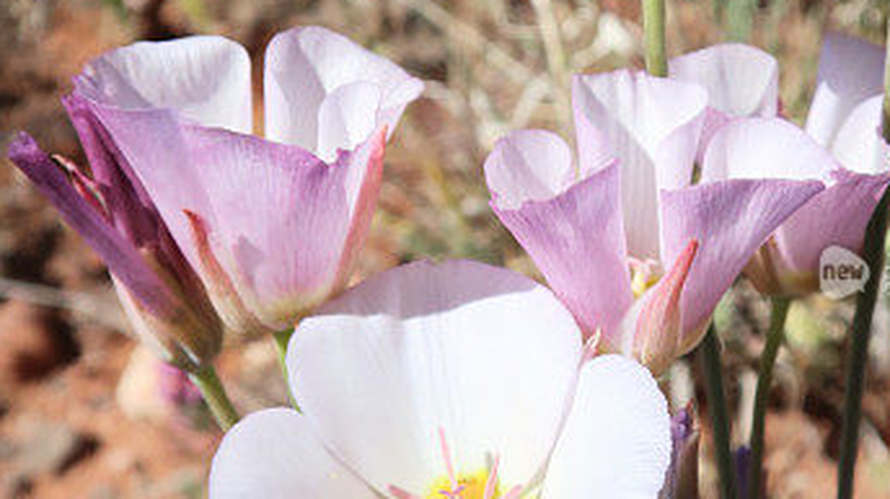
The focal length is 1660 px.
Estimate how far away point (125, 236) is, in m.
0.168
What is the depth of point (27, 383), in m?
0.540
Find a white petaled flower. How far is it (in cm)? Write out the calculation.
Position in the image: (443, 440)
Opposite edges: (210, 487), (661, 399)
Size in the image = √((661 - 210)² + (487 - 399)²) = 460 px
True size ≈ 4.9 cm
Depth = focal length × true size / size in the image = 1660 × 4.9 / 460 = 17.7 cm
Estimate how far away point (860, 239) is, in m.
0.176
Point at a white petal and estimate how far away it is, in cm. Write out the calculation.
Position in the image: (438, 373)
Opposite edges: (291, 383), (578, 360)
Size in the image = √((578 - 291)² + (383 - 360)²) = 288 px
True size ≈ 3.1 cm
Depth = focal length × true size / size in the image = 1660 × 3.1 / 288 = 17.9 cm
